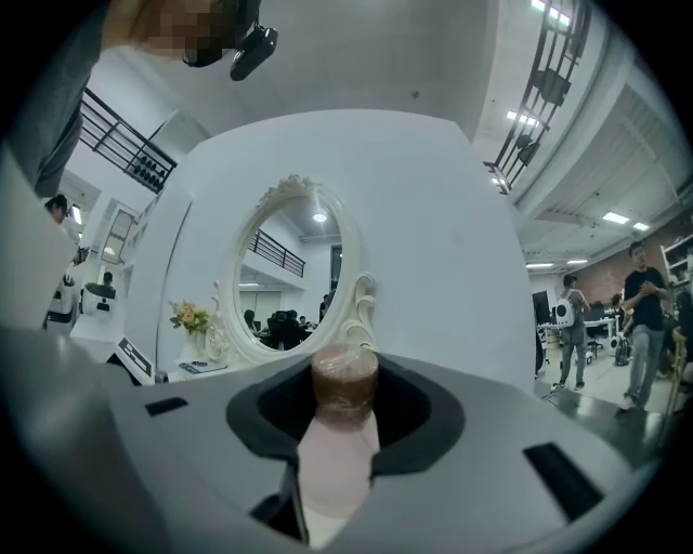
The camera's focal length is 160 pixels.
Input: As seen in the photo, which lies farther from the camera: the spot at (486, 333) or the spot at (213, 322)?
Output: spot at (213, 322)
Input: Which of these two is further from the camera: the spot at (371, 147), the spot at (344, 285)?
Output: spot at (371, 147)
Input: What depth does the camera see the spot at (397, 211) at? Answer in meters. Leave out the unit.
Output: 0.490
